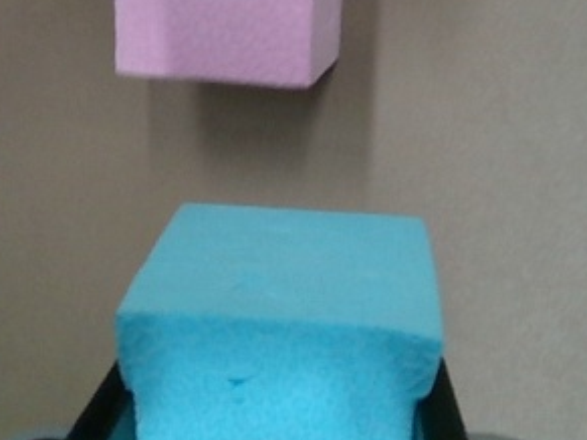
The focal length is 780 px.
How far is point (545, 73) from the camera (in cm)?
27.2
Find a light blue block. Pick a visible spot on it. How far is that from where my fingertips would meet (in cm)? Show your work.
Where the fingertips would meet: at (281, 419), depth ≈ 16.4 cm
Light blue block: at (281, 327), depth ≈ 13.1 cm
Forward = object depth - fingertip depth = 13.1 - 16.4 = -3.3 cm
Right of the fingertips ≈ 0.2 cm
Down from the fingertips ≈ -2.8 cm
Total distance = √(forward² + right² + down²) = √((-3.3)² + 0.2² + (-2.8)²) = 4.3 cm
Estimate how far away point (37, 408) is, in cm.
33.7
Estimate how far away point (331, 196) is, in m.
0.294
